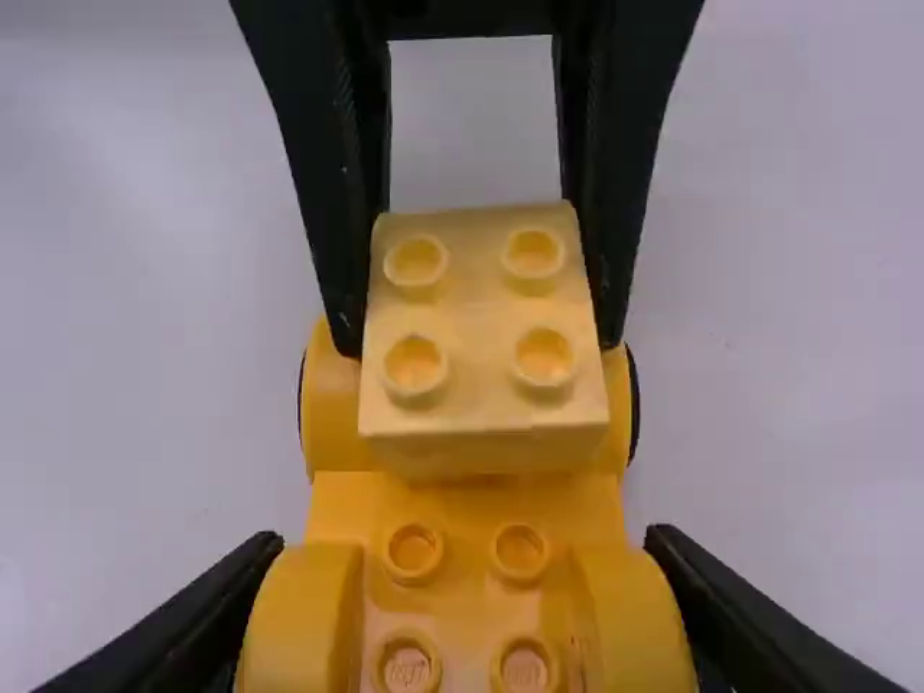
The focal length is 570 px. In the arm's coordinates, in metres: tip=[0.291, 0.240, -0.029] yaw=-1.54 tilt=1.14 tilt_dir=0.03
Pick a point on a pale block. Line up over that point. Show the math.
Pale block: at (480, 325)
Where the gripper would land: (467, 560)
Error right in the picture ≈ 0.002 m
Error up in the picture ≈ 0.023 m
Picture right, in the arm's axes = (cos(yaw), sin(yaw)) = (cos(-1.54), sin(-1.54)) = (0.031, -1.000)
Picture up, in the arm's axes = (-sin(yaw), cos(yaw)) = (1.000, 0.031)
Move = error right × picture right + error up × picture up = 0.002 × (0.031, -1.000) + 0.023 × (1.000, 0.031) = (0.023, -0.001) m
Target = tip + move = (0.291, 0.240) + (0.023, -0.001) = (0.314, 0.239) m
Length of the move = √(0.023² + (-0.001)²) = 0.023 m
Lined up already (within 0.02 m)? 0.023 ≥ 0.02, so no
